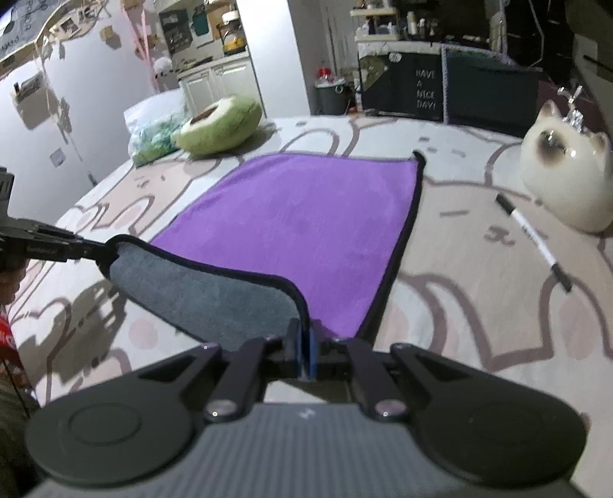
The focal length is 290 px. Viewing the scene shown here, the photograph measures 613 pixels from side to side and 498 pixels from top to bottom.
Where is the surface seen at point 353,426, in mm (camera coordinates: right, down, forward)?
(10, 34, 51)

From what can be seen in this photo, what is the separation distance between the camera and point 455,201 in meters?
0.292

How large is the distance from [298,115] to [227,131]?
1.884 m

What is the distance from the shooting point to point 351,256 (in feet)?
0.838

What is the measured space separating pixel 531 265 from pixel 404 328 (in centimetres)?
14.9

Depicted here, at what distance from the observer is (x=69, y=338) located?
24.5 cm

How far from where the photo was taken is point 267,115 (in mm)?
2206

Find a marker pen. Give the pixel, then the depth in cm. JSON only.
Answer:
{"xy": [533, 239], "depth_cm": 22.7}

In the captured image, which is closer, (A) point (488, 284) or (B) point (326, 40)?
(A) point (488, 284)

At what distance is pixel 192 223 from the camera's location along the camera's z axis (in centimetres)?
33.8

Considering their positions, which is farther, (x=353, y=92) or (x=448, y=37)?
(x=353, y=92)

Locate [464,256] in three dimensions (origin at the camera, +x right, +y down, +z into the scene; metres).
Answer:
(0.146, -0.004, 0.234)

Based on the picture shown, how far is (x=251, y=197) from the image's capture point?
13.99 inches

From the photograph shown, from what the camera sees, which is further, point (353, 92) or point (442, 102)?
point (353, 92)

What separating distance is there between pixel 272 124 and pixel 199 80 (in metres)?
2.309

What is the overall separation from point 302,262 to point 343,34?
2440 mm

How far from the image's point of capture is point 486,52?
1142mm

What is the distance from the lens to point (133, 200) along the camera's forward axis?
0.463m
